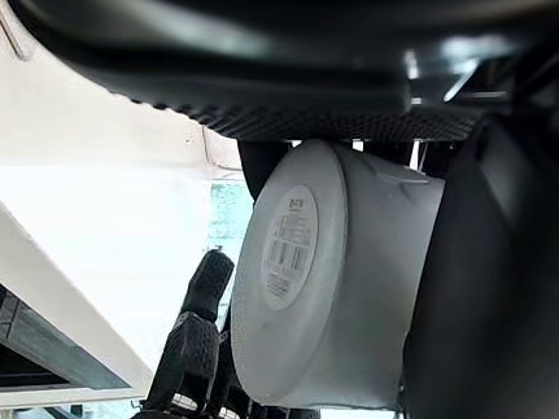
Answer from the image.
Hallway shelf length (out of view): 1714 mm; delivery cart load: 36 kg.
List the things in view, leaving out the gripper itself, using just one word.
Container
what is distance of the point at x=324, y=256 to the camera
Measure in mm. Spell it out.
Seventy-eight millimetres.
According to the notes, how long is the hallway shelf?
1714 mm
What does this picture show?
A close-up from a gripper's camera shows a pale grey, rounded container with an oval label, surrounded by black gripper parts.
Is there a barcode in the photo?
Yes, there is a barcode.
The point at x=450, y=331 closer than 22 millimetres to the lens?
No.
